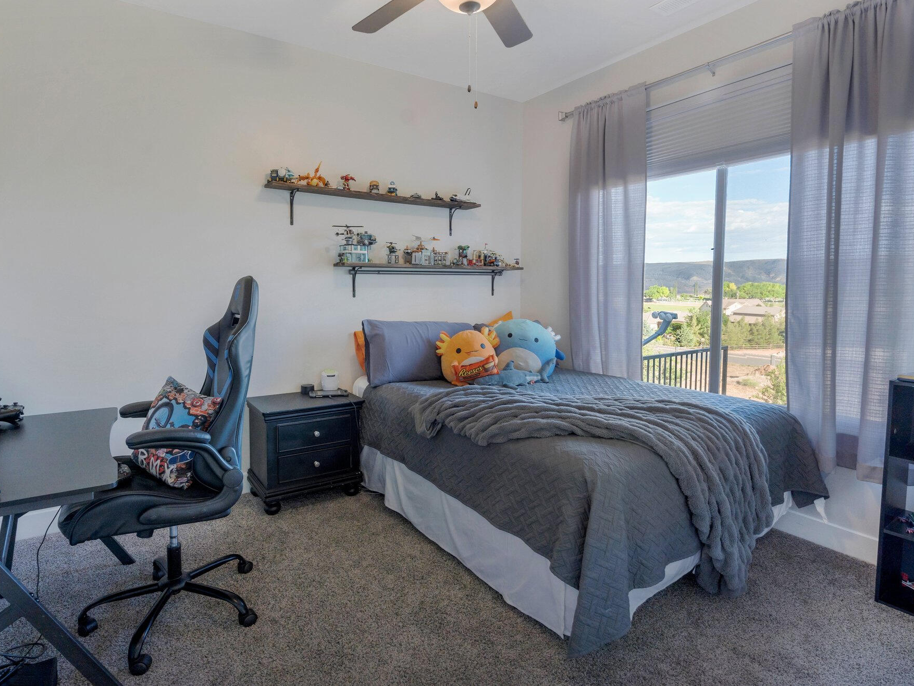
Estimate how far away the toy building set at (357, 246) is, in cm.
309.6
